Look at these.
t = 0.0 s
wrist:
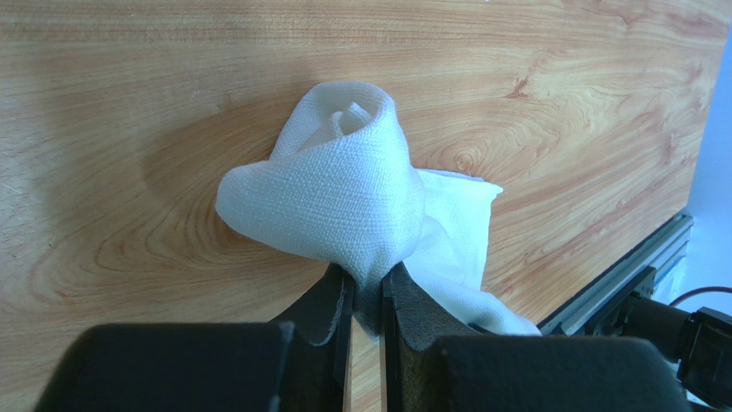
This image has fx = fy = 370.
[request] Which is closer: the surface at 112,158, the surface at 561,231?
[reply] The surface at 112,158.
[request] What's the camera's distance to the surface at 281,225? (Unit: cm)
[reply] 11.2 cm.
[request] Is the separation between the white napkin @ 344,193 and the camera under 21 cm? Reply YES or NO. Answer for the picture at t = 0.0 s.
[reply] YES.
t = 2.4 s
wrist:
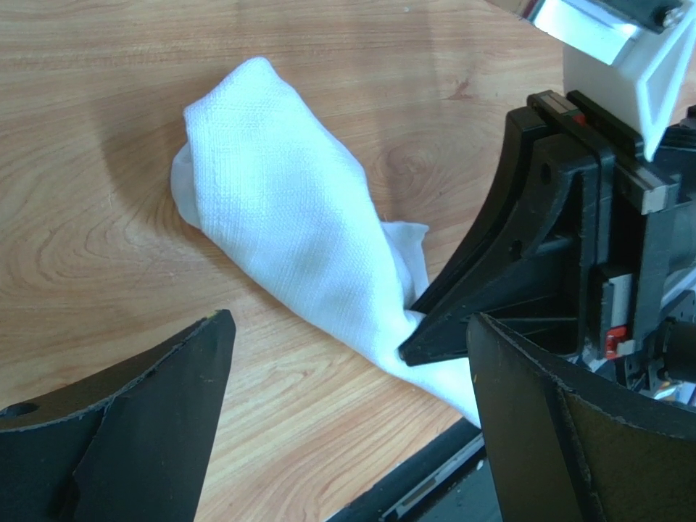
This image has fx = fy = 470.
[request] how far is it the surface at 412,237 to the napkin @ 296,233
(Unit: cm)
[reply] 9.0 cm.
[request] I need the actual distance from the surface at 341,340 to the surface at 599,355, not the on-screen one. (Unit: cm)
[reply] 11.2 cm.
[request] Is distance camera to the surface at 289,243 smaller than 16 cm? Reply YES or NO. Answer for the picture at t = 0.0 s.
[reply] YES.
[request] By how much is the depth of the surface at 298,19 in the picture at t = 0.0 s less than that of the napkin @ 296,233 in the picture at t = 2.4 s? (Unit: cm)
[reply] 5.2 cm.
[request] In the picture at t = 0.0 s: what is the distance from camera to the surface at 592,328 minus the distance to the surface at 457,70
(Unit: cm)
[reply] 21.2 cm.
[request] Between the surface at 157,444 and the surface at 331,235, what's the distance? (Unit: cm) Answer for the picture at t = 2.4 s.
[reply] 11.2 cm.
